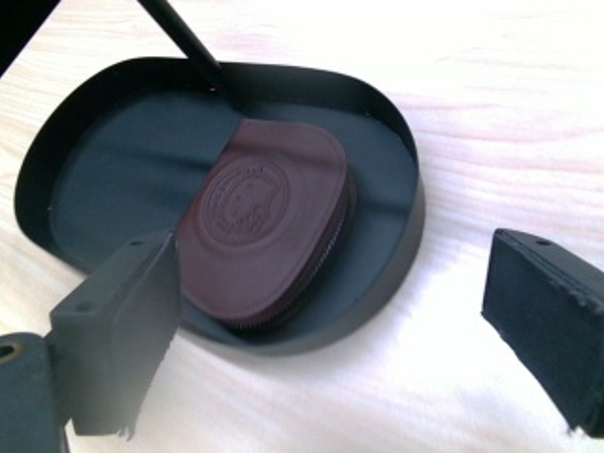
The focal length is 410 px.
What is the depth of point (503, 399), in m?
0.155
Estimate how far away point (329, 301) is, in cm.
19.5
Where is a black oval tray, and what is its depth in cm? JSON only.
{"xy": [406, 238], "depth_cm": 17.2}
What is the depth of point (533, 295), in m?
0.082
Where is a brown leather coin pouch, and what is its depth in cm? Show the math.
Location: (268, 231)
Opposite edges: (208, 311), (322, 129)
Size in pixels = √((322 - 208)² + (311 - 129)²) = 215 px
True size ≈ 10.5 cm
Depth = focal length × true size / size in pixels = 410 × 10.5 / 215 = 20.0 cm
